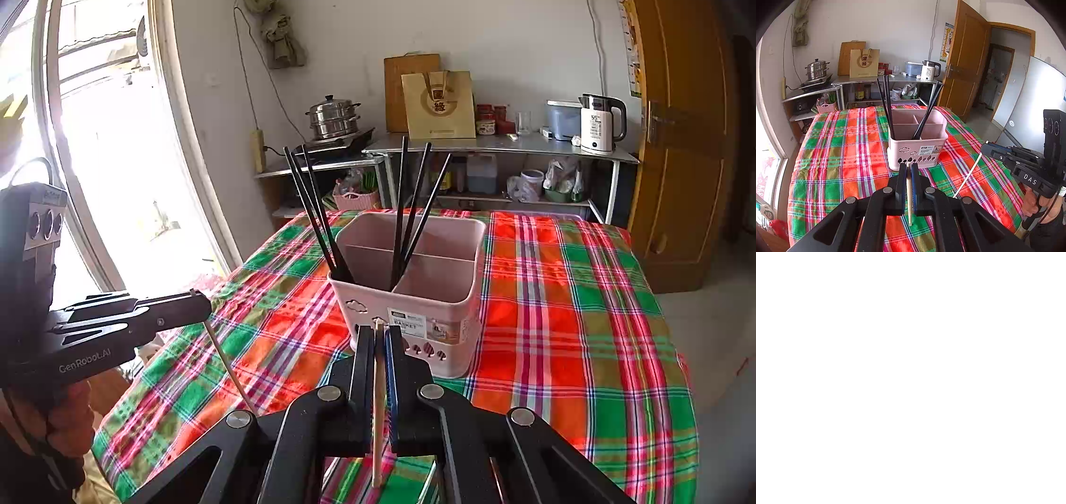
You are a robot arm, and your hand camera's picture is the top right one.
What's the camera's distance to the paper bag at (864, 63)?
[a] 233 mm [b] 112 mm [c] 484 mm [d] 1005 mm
d
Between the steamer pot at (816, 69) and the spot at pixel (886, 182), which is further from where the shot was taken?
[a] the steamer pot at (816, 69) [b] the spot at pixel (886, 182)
a
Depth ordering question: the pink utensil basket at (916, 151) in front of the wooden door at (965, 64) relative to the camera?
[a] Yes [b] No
a
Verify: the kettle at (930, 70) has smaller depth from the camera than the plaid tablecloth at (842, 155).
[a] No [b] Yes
a
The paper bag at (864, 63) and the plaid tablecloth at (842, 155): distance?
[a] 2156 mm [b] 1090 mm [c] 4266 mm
b
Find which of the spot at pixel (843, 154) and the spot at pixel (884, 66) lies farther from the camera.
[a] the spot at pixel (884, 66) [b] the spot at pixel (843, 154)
a
